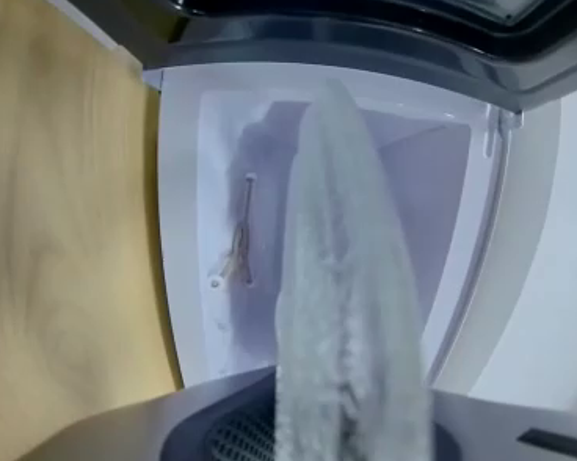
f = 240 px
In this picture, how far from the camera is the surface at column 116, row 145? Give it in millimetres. Approximately 125 millimetres.
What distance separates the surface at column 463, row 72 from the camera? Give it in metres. Approximately 0.096 metres.
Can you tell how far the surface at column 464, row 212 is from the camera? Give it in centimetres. Approximately 14.0 centimetres.
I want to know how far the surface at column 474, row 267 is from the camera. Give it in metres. Approximately 0.147 metres.
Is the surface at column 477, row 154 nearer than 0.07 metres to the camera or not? No.
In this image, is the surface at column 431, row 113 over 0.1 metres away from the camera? Yes.
